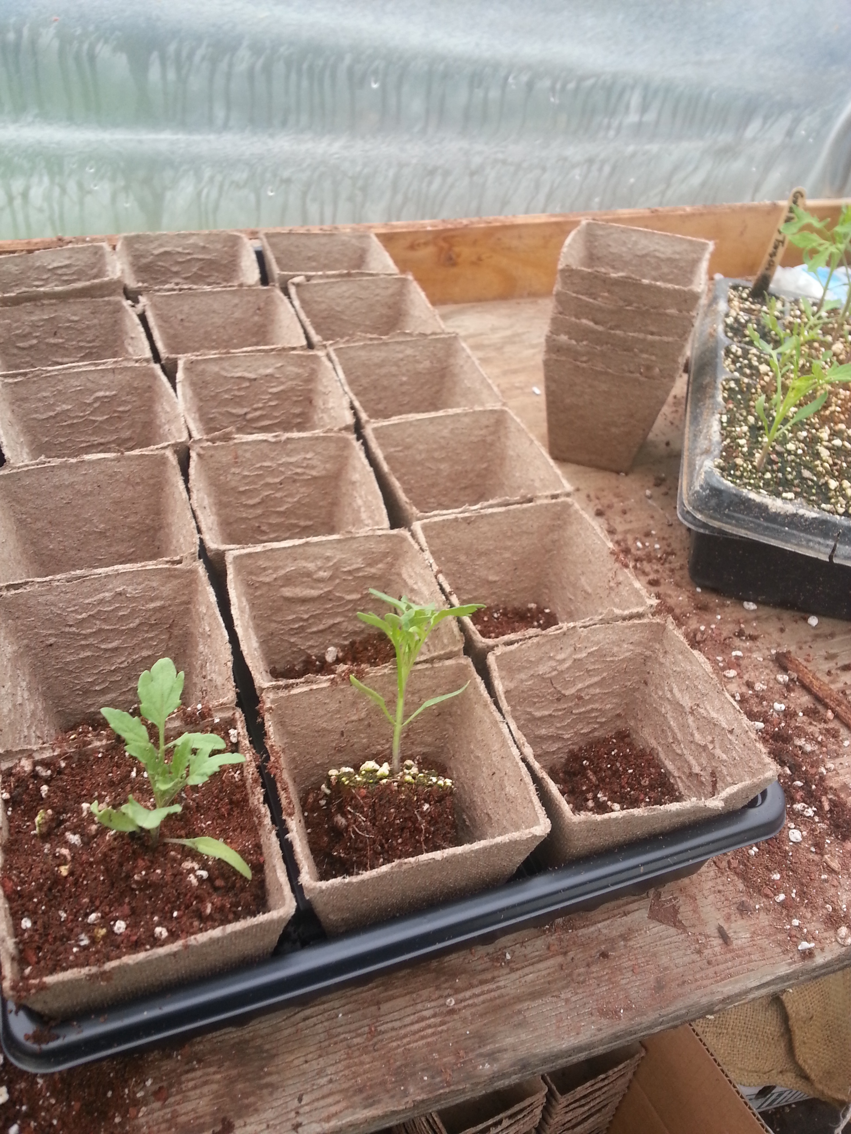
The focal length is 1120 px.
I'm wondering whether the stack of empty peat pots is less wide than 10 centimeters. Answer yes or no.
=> yes
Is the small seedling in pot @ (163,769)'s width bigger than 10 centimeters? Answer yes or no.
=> no
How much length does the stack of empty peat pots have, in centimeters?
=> It measures roughly 13.3 centimeters.
